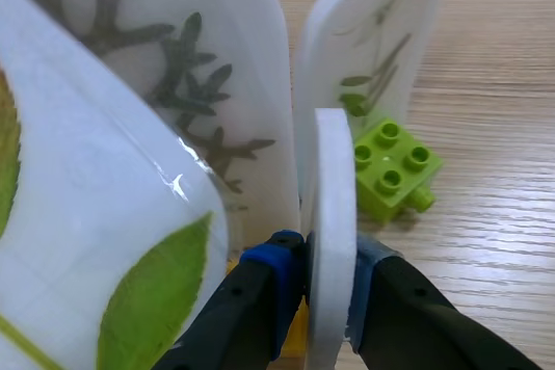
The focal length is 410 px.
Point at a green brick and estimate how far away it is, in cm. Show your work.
Pixel: (397, 166)
Opposite edges: (364, 210), (419, 141)
Span in the image = sqrt((419 - 364)**2 + (210 - 141)**2) = 88 px
Real span ~ 3.5 cm
Depth = focal length * real span / span in the image = 410 * 3.5 / 88 = 16.3 cm
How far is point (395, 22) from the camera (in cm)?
11.8
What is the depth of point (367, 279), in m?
0.128
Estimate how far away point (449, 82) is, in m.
0.203
